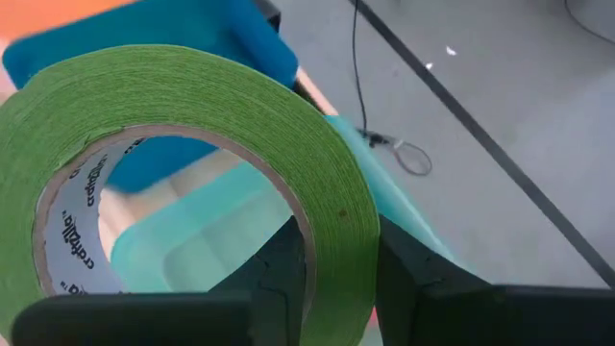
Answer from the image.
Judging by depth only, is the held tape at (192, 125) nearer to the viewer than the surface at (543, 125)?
Yes
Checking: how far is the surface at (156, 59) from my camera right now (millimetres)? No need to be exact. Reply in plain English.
Estimated at 81 mm.
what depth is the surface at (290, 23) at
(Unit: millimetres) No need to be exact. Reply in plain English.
Somewhere near 1451 mm.
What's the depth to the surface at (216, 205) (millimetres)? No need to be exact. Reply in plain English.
That's 244 mm.
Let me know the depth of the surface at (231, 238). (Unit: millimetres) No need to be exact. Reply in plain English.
257 mm from the camera.
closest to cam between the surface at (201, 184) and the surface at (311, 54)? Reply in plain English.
The surface at (201, 184), by the look of it.
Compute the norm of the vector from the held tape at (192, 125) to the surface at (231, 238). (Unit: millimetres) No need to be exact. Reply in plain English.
188 mm
